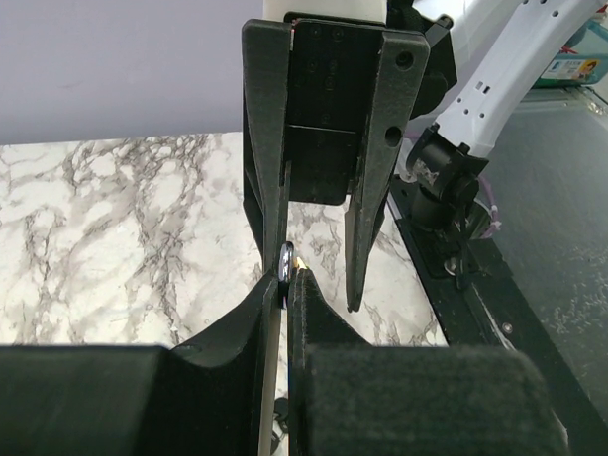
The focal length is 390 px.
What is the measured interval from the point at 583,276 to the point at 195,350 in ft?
1.975

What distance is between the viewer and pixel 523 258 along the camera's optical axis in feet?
1.754

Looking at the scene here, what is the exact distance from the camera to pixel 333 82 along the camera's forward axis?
7.37 inches

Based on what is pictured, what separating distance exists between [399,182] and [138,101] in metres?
0.468

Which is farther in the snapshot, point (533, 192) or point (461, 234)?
point (533, 192)

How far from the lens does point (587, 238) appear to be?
1.854 ft

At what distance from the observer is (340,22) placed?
0.173 meters

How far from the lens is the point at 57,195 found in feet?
1.876

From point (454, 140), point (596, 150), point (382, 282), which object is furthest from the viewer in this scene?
point (596, 150)

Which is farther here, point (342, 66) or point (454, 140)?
point (454, 140)

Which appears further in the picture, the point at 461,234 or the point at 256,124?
the point at 461,234

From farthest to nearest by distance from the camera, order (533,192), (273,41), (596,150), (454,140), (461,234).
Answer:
(596,150) > (533,192) > (461,234) > (454,140) > (273,41)

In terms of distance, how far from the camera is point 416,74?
170 mm

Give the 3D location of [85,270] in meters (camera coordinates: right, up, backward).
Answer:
(-0.276, -0.054, -0.488)

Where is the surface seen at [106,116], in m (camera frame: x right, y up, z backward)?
(-0.349, 0.197, -0.682)

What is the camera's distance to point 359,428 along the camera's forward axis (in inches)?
1.17

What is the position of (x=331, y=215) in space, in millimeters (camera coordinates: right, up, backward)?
(40, 19, -574)

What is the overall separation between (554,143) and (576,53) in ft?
0.829

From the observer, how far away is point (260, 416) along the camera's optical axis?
0.063m

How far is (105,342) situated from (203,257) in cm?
15.0

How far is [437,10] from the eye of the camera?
0.959 feet

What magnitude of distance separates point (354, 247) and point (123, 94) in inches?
24.97

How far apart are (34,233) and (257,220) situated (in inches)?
18.41
